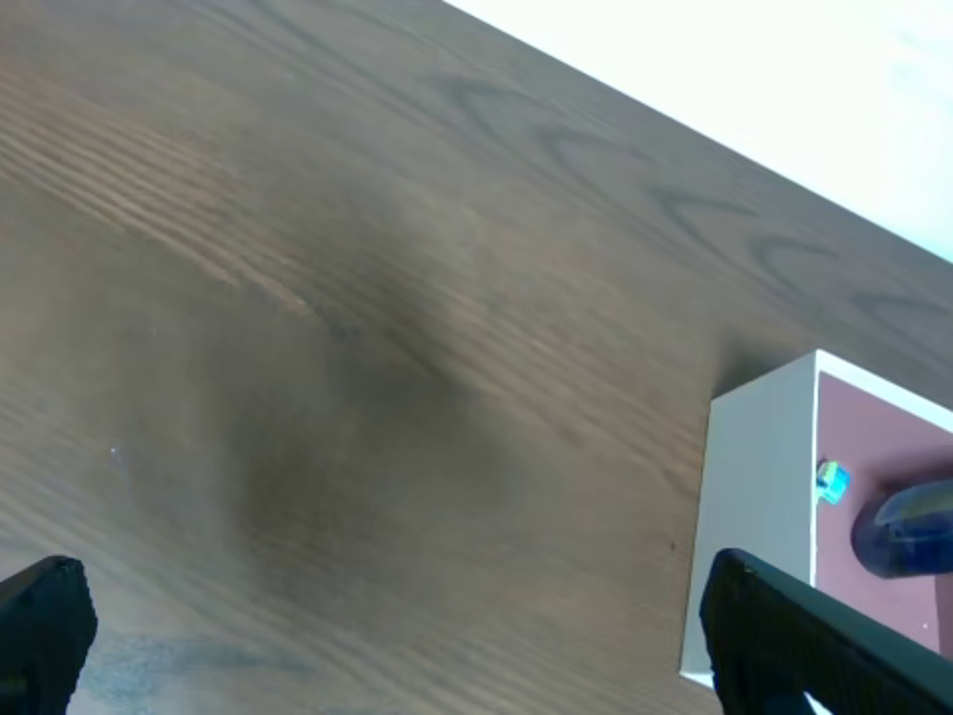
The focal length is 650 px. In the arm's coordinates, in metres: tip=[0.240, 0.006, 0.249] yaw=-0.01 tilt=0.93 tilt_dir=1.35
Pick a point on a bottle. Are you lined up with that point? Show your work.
Bottle: pixel (940, 527)
Where the gripper would land if lowered vertically: (235, 641)
Gap right in the image ≈ 0.386 m
Gap up in the image ≈ 0.064 m
Image right, in the arm's axes = (cos(yaw), sin(yaw)) = (cos(-0.01), sin(-0.01)) = (1.000, -0.010)
Image up, in the arm's axes = (-sin(yaw), cos(yaw)) = (0.010, 1.000)
Move = gap right × image right + gap up × image up = 0.386 × (1.000, -0.010) + 0.064 × (0.010, 1.000) = (0.387, 0.060) m
Goal = tip + move = (0.240, 0.006) + (0.387, 0.060) = (0.627, 0.066) m
Distance to move = √(0.387² + 0.060²) = 0.392 m
Lined up (within 0.02 m)? 0.392 ≥ 0.02, so no
